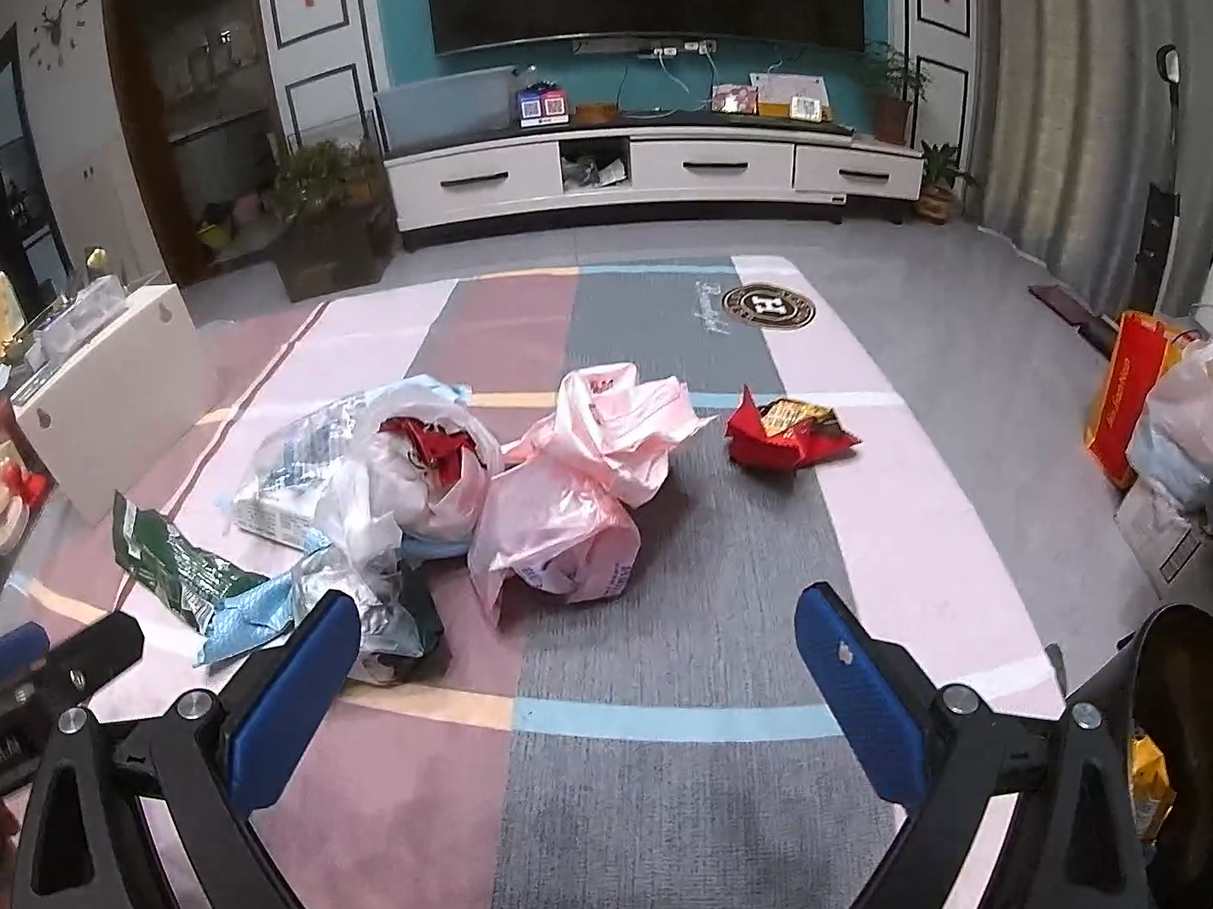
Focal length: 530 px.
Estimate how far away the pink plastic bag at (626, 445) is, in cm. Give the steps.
Actual size ≈ 5.1 cm
Edges: (557, 393), (667, 475)
Apparent size = √((667 − 557)² + (475 − 393)²) = 137 px
Depth = focal length × actual size / apparent size = 530 × 5.1 / 137 = 19.7 cm
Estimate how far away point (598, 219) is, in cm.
178.6
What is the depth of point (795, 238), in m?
1.641
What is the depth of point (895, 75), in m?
1.501
